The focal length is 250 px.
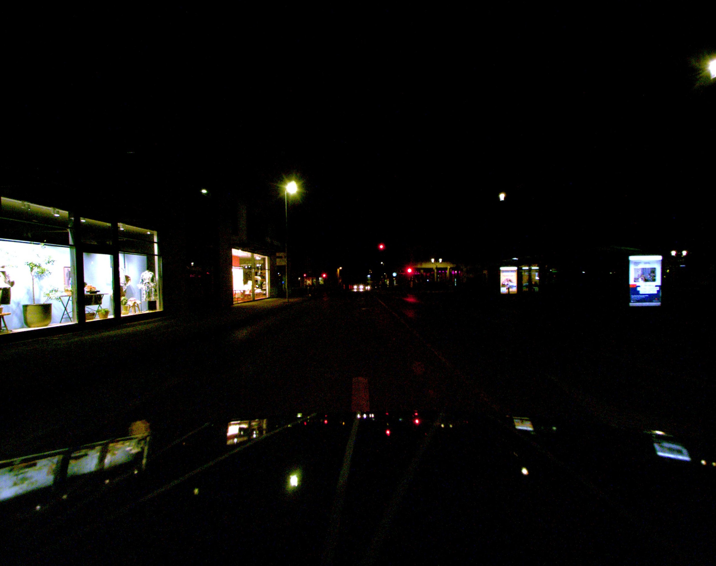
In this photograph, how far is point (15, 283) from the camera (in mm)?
6644

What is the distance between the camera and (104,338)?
715 centimetres

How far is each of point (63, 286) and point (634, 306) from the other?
63.3 feet

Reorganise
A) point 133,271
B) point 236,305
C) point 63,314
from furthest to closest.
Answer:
point 236,305 > point 133,271 > point 63,314

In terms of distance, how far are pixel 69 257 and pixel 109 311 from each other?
262 cm

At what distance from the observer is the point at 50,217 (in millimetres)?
7646

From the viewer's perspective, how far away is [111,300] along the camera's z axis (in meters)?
8.91

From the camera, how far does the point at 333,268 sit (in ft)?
192

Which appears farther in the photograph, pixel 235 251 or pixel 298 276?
pixel 298 276

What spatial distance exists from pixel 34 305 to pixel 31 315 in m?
0.72

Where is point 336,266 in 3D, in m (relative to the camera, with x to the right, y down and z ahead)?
(-5.84, -4.81, 64.20)

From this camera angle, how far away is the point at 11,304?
6.53 meters

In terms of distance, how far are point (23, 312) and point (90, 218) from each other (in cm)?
302

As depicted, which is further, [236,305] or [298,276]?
[298,276]

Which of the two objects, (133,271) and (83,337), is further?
(133,271)

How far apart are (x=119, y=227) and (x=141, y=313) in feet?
11.6

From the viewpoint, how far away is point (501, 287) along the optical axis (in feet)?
58.0

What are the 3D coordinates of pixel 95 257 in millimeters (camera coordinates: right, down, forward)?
(-8176, -869, 7806)

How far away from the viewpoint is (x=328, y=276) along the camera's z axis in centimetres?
5258

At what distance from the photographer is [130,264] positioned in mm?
9803

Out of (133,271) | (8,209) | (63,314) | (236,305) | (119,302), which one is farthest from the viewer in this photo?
(236,305)

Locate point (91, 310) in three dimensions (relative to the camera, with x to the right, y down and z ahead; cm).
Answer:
(-898, 82, 843)

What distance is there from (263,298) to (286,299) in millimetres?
1957
